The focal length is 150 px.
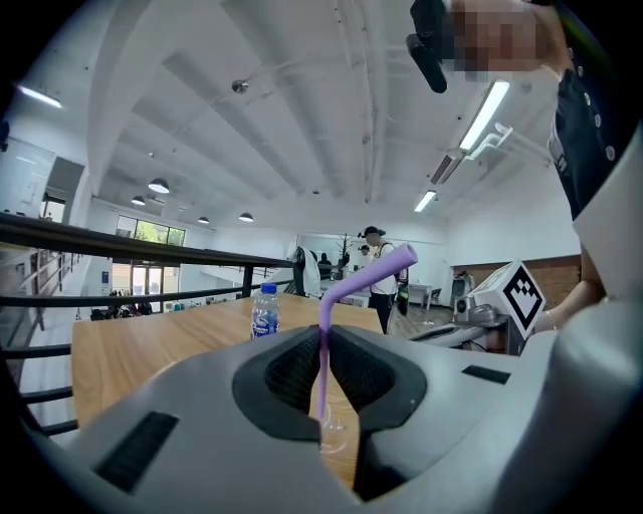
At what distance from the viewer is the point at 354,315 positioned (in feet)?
2.784

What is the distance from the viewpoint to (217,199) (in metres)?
5.813

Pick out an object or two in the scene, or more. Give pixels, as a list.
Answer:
- purple bendy straw (322, 374)

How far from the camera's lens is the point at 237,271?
6331 millimetres

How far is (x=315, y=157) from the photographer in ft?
10.806

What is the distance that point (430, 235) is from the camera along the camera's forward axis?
4.586 m

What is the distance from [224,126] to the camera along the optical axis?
8.013 feet

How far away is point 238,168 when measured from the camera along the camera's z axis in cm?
404.4

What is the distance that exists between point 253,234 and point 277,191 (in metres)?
2.051

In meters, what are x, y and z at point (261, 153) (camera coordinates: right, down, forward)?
(-1.592, -2.663, 3.391)

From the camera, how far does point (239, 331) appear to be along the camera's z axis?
0.468 meters

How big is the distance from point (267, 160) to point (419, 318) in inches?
229.05

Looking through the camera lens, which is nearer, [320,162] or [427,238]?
[320,162]

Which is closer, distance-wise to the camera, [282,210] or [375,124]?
[375,124]

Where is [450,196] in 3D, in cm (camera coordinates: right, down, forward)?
(364.7, -166.0, 340.8)

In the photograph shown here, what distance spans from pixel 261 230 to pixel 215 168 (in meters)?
2.901

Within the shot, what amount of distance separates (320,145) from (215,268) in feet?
22.560

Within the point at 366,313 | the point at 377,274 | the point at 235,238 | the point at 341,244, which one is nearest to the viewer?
the point at 377,274
